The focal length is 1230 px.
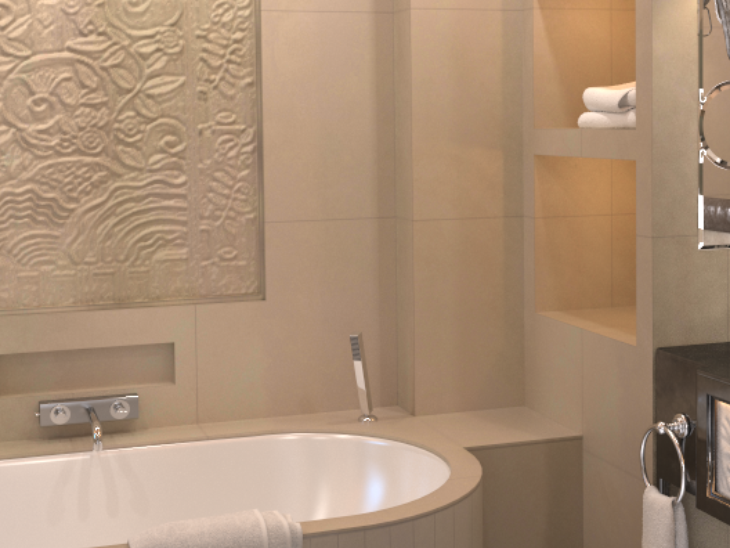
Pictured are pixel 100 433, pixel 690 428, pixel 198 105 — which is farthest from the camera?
pixel 198 105

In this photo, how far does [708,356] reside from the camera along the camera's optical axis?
9.92 feet

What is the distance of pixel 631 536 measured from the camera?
3320 mm

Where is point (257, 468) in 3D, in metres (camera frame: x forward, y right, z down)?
(3.62, -0.31, 0.56)

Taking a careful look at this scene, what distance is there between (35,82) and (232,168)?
629mm

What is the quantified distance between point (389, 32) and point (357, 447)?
1.27 meters

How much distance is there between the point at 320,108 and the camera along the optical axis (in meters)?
3.74

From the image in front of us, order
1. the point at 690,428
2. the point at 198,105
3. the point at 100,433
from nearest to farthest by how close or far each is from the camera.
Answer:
the point at 690,428 < the point at 100,433 < the point at 198,105

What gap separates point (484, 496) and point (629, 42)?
57.7 inches

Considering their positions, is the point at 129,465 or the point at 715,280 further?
the point at 129,465

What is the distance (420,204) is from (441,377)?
539mm

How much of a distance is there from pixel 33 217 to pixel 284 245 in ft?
2.44

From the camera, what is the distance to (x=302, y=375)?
383cm

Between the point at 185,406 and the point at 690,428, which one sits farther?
the point at 185,406

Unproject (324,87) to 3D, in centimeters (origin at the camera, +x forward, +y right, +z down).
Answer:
(374, -13, -57)

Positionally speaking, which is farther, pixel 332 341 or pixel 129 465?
pixel 332 341

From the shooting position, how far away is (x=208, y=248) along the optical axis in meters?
3.72

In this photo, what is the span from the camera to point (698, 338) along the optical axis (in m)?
3.19

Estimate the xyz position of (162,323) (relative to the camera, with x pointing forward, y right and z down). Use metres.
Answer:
(3.67, -0.60, 0.14)

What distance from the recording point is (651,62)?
3059 millimetres

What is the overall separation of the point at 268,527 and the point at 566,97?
171 centimetres

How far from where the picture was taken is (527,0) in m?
3.71

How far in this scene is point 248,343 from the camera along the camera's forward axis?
12.3ft
